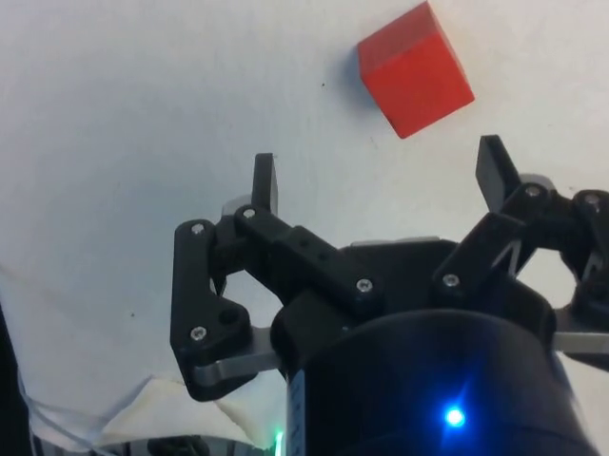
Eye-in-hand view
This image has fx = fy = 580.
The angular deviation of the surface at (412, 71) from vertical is 88 degrees.
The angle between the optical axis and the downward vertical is 38 degrees.
